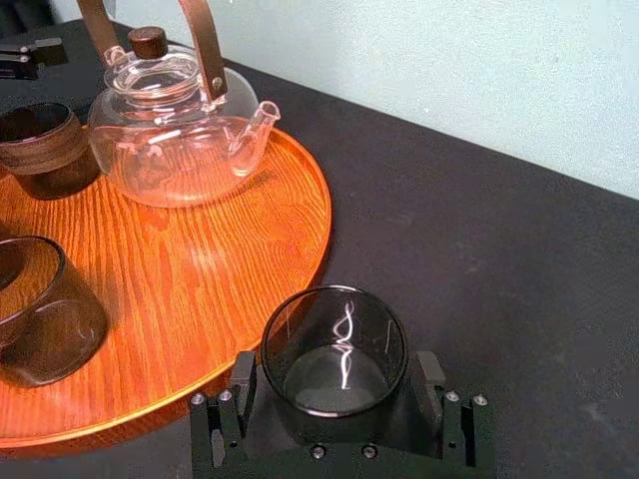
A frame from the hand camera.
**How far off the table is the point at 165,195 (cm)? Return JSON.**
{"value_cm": 2.3}

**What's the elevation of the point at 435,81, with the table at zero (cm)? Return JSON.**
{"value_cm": 4.4}

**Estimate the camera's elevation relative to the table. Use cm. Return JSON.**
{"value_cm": 21.4}

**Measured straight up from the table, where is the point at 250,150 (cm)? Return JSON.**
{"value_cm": 5.0}

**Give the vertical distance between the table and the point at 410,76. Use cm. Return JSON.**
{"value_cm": 4.2}

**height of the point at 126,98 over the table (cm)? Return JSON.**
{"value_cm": 8.8}

